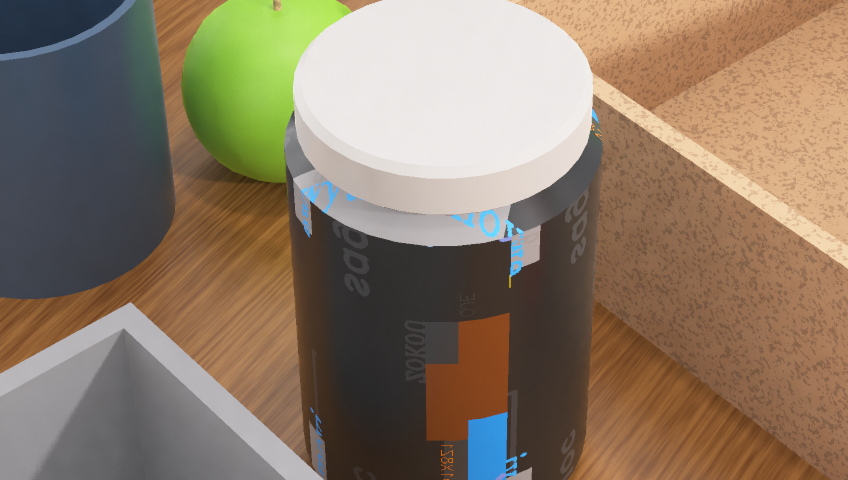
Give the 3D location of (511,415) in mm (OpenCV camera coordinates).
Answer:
(22, 44, 547)

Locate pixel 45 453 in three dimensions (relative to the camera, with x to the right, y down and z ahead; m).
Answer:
(-0.094, 0.053, 0.539)

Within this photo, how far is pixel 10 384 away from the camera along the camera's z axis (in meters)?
0.520

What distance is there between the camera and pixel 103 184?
630 mm

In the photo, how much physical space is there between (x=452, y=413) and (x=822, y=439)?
111 millimetres

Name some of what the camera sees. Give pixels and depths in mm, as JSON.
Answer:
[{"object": "jar", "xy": [443, 242], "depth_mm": 503}]

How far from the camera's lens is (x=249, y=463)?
1.672 feet

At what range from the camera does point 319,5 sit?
66.3cm

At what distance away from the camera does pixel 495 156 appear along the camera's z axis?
1.628 feet

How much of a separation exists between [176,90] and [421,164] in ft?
0.806

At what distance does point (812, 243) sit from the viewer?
0.553 meters

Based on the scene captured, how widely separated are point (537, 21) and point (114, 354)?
0.438 feet

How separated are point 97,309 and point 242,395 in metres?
0.058

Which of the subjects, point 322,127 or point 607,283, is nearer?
point 322,127

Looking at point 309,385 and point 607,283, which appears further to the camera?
point 607,283

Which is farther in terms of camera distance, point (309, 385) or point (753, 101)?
point (753, 101)

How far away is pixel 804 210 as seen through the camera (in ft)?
2.200

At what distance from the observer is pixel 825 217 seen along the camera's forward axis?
0.668 metres
